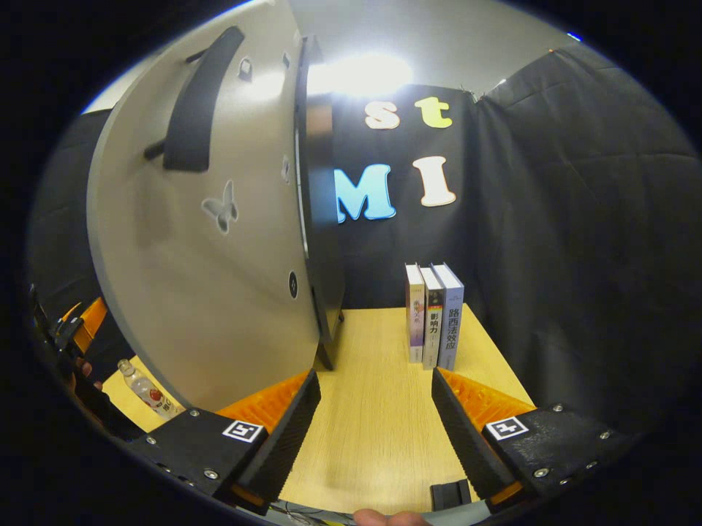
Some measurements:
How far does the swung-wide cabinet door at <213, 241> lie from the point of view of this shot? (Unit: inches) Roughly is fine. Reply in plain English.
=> Approximately 6 in.
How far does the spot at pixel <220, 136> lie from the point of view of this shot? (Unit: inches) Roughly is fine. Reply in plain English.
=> Approximately 6 in.
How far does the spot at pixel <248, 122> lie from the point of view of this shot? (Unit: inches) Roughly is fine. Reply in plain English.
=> Approximately 7 in.
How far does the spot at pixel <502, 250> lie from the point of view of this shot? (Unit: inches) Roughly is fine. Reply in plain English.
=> Approximately 32 in.
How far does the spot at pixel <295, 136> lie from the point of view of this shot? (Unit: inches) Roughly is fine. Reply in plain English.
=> Approximately 14 in.
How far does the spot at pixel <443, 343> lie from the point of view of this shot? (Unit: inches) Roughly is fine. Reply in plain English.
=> Approximately 17 in.
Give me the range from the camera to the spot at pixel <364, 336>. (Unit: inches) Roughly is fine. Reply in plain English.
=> Roughly 26 in from the viewpoint.
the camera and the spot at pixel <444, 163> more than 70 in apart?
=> No
